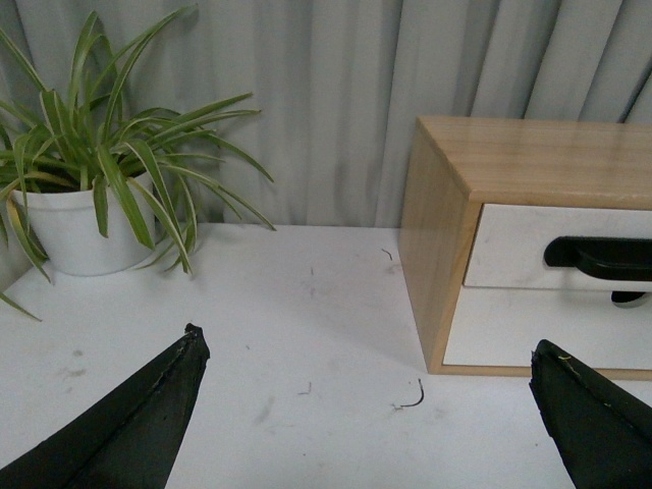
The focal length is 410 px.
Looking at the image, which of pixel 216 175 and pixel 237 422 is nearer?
pixel 237 422

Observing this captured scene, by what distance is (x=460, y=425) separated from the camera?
0.382 metres

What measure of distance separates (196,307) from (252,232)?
20.0cm

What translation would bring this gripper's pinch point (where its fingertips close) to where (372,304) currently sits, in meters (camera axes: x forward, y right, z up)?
(0.435, 0.052, -0.049)

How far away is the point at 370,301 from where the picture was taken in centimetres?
54.1

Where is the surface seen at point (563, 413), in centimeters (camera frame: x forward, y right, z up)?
(8.7, 5.2, -3.5)

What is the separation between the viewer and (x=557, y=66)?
0.538m

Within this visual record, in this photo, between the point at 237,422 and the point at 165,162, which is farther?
the point at 165,162

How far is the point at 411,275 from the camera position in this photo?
542 mm

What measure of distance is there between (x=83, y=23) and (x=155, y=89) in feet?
0.372

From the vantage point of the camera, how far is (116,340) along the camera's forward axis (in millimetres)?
461

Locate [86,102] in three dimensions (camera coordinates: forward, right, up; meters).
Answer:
(0.555, -0.330, 0.204)

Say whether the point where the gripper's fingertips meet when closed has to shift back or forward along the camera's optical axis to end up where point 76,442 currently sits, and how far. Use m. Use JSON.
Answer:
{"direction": "back", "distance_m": 0.037}

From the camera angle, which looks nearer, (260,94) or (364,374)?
(364,374)

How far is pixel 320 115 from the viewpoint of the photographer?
1.967 feet

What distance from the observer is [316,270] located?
597mm

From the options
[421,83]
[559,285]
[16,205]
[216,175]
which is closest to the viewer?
[559,285]

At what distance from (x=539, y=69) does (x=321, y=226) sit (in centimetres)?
39.9

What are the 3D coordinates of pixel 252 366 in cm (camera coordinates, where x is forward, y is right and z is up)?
(43.8, -7.9, -12.5)

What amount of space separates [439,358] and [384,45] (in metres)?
0.412

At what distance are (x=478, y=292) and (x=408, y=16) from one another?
36.9 centimetres

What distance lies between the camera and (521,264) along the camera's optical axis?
0.351 metres

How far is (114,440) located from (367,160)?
0.606m

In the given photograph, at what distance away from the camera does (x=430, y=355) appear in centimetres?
42.4

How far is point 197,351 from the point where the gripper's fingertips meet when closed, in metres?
0.040

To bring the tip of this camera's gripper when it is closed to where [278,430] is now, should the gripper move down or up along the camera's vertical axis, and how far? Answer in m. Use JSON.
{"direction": "down", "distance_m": 0.144}

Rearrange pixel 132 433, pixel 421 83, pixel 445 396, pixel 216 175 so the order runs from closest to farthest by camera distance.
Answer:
pixel 132 433 → pixel 445 396 → pixel 421 83 → pixel 216 175
